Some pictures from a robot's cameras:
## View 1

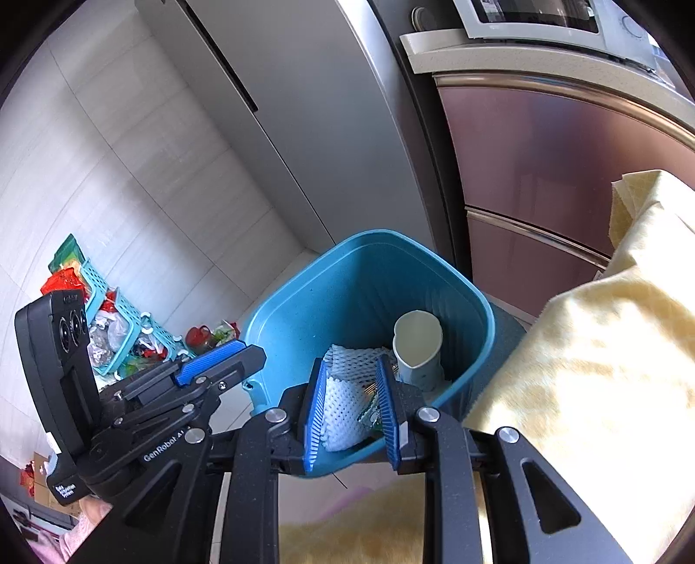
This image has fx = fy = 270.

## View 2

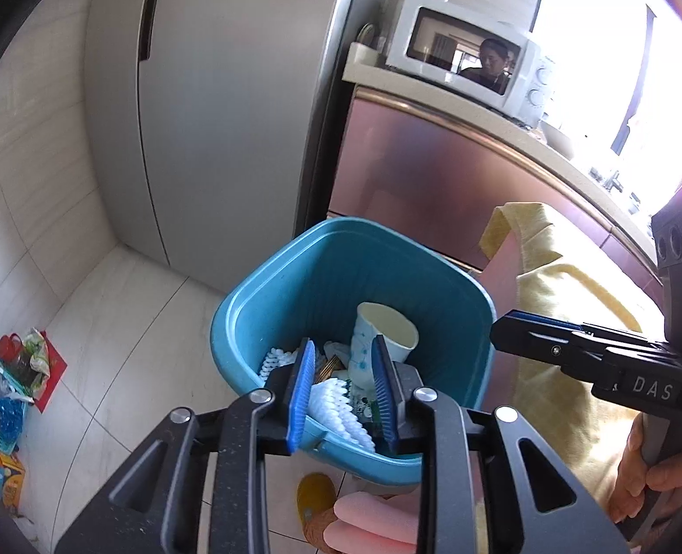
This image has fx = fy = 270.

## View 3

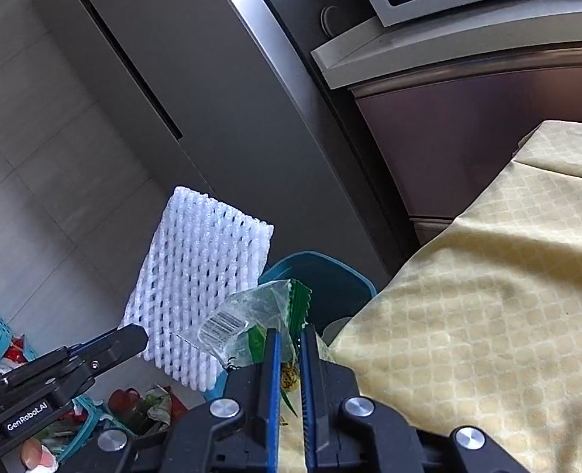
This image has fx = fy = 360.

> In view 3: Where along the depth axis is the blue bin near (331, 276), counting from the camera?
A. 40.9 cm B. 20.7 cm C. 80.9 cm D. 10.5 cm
A
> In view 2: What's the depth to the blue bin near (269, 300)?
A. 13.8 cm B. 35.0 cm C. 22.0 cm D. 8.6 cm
C
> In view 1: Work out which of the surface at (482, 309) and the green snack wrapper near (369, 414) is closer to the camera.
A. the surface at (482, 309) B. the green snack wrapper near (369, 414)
A
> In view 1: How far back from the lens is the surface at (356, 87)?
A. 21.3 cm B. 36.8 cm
B
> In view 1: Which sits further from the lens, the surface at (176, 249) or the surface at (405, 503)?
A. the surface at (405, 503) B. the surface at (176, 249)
B
